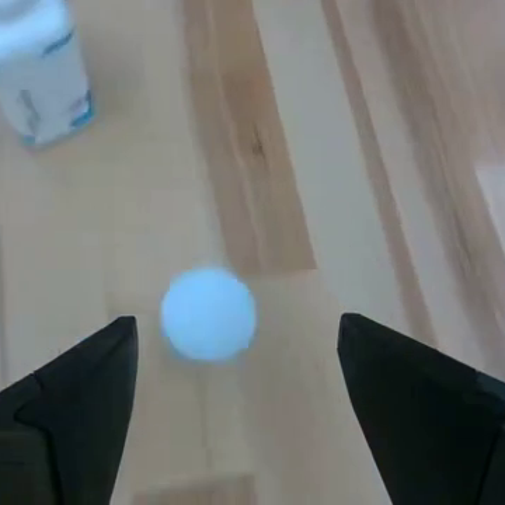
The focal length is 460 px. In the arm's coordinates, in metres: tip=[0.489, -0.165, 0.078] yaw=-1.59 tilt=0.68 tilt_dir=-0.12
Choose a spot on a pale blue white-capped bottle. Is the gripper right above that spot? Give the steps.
Pale blue white-capped bottle: at (16, 37)
Going straight down, the gripper lands at: (229, 345)
Gap right in the picture: about -0.067 m
Gap up in the picture: about 0.095 m
Picture right, in the arm's axes = (cos(yaw), sin(yaw)) = (cos(-1.59), sin(-1.59)) = (-0.019, -1.000)
Picture up, in the arm's axes = (-sin(yaw), cos(yaw)) = (1.000, -0.019)
Move = gap right * picture right + gap up * picture up = -0.067 * (-0.019, -1.000) + 0.095 * (1.000, -0.019) = (0.096, 0.065) m
New position = tip + move = (0.489, -0.165) + (0.096, 0.065) = (0.585, -0.100) m
Length of the move = sqrt(0.096^2 + 0.065^2) = 0.116 m
Lined up (within 0.02 m)? 0.116 >= 0.02, so no
